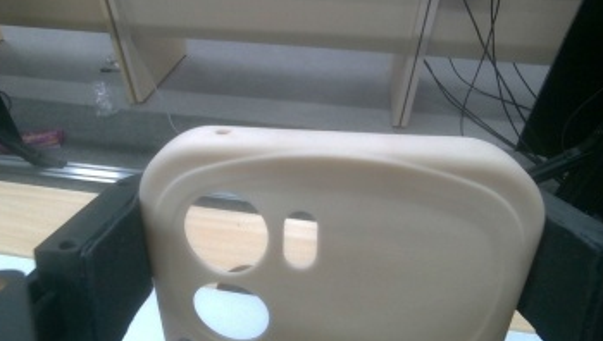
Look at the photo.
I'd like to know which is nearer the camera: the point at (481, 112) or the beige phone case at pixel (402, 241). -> the beige phone case at pixel (402, 241)
